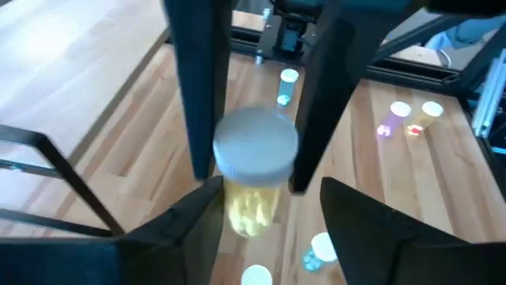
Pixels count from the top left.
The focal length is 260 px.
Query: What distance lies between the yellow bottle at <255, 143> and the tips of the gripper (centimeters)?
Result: 3.6
